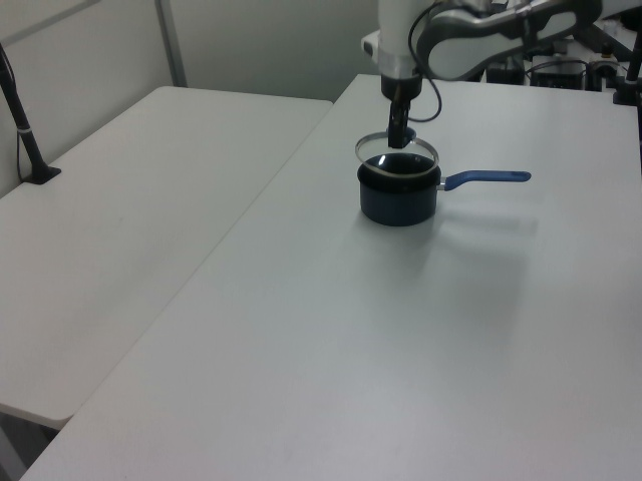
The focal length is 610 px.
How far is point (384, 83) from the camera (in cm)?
109.8
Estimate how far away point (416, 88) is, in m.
1.093
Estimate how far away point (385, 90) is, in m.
1.105
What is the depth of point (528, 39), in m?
0.880
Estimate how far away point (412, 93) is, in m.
1.096
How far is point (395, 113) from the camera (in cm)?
111.8
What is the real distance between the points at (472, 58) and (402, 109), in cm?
22.6
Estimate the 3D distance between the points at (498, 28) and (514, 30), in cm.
2.3
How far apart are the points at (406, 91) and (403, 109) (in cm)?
3.9
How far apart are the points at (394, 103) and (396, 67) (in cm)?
8.3
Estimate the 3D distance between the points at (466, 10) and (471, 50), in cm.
7.1
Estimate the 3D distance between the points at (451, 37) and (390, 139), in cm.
28.5
